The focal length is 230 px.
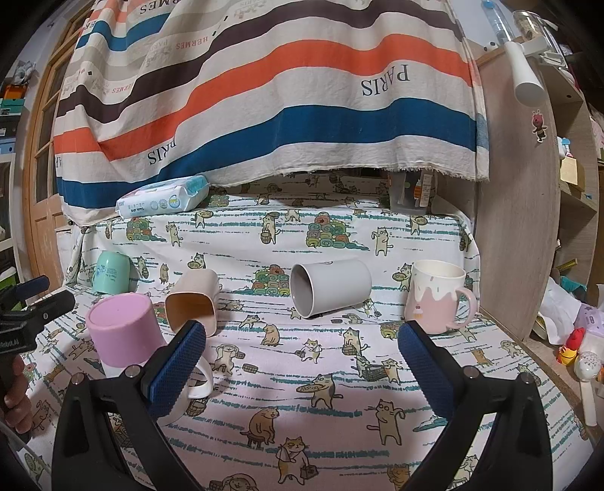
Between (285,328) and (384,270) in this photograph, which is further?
(384,270)

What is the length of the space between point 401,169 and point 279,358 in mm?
318

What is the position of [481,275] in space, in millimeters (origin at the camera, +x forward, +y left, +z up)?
(352, -348, -41)

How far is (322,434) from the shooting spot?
0.490 feet

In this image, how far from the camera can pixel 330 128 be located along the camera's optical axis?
336 mm

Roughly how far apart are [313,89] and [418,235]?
12.43 inches

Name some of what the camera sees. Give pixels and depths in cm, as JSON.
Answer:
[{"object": "pink-and-white mug", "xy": [440, 297], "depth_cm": 26.5}, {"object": "grey cup", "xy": [330, 287], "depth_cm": 32.0}, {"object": "beige cup", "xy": [194, 302], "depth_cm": 32.1}, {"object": "pink cup", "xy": [121, 329], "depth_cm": 11.6}, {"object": "cat-print cloth", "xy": [310, 382], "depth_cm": 21.6}, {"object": "mint cup", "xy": [111, 272], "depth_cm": 36.1}]

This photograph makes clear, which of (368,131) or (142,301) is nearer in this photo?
(142,301)

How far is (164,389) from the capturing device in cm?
6.2

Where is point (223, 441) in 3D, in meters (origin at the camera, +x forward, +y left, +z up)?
(0.136, 0.065, -0.153)

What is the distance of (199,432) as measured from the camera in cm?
14.0

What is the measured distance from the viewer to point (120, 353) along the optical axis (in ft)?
0.369

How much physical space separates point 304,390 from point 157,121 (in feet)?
1.988

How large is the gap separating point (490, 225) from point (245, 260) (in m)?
0.467

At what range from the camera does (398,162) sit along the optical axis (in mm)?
324

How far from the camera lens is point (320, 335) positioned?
0.976ft

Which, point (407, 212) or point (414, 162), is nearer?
point (414, 162)

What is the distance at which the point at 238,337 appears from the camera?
0.953ft
